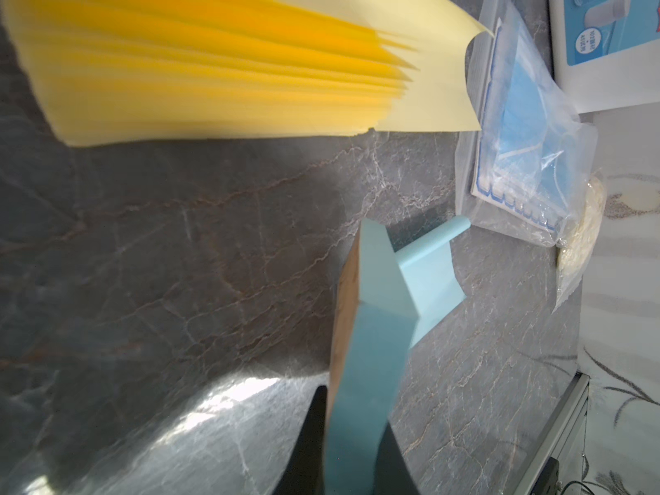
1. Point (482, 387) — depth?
Maybe 23.5 cm.
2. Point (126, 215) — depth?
Maybe 8.3 cm.
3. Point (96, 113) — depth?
Maybe 7.5 cm.
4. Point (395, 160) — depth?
Maybe 14.6 cm.
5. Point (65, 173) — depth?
Maybe 7.5 cm.
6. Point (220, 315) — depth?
Maybe 10.1 cm.
